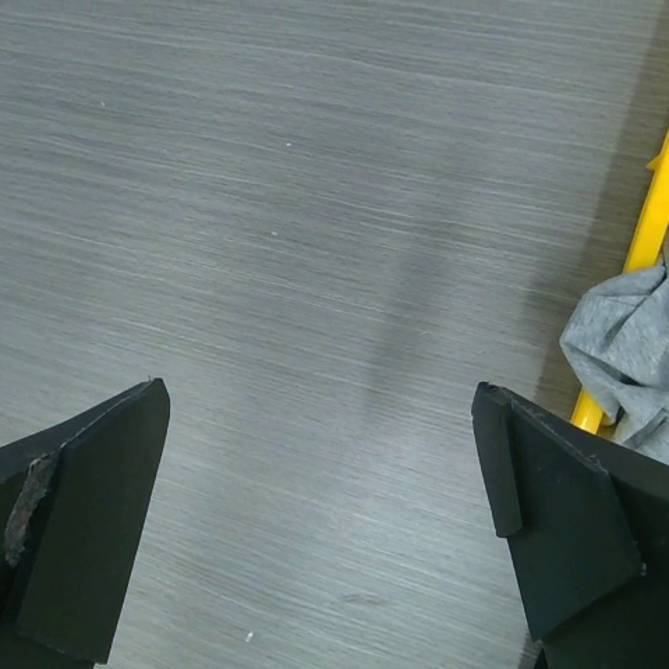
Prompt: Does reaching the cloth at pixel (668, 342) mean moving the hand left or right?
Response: right

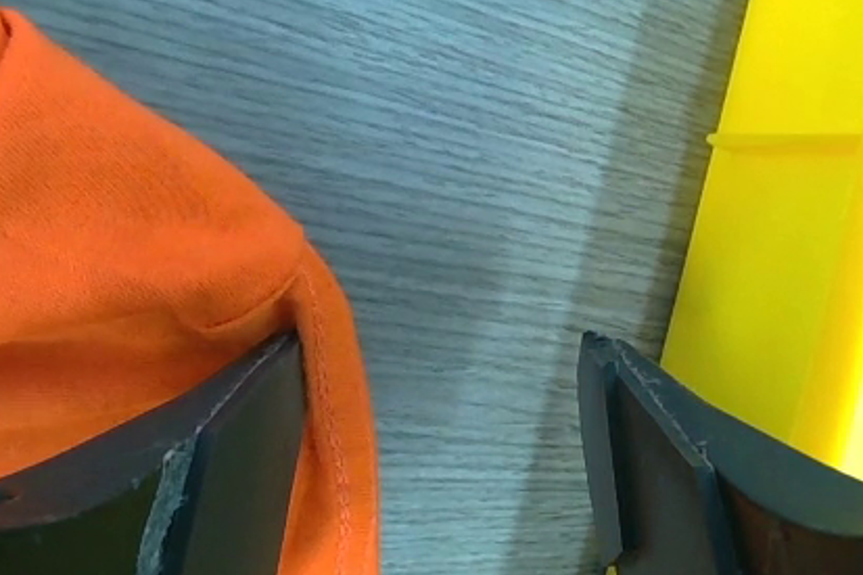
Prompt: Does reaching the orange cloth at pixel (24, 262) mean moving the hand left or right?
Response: left

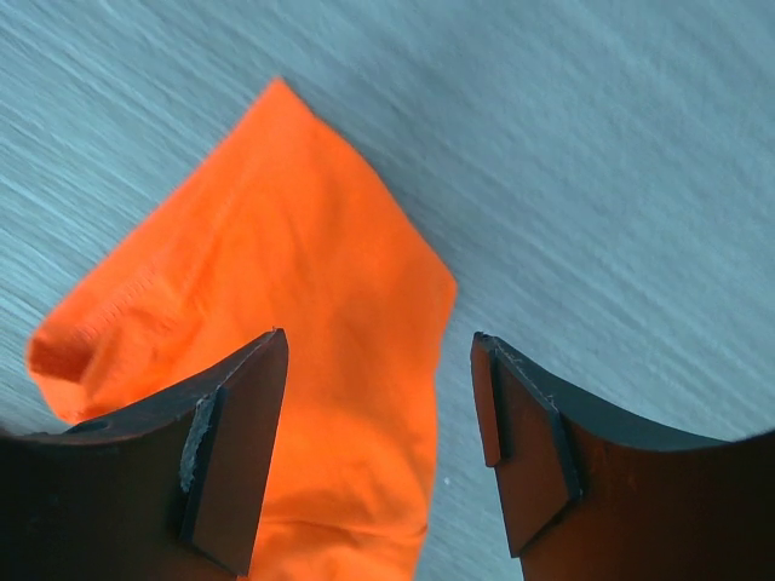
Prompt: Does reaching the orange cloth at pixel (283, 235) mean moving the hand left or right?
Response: left

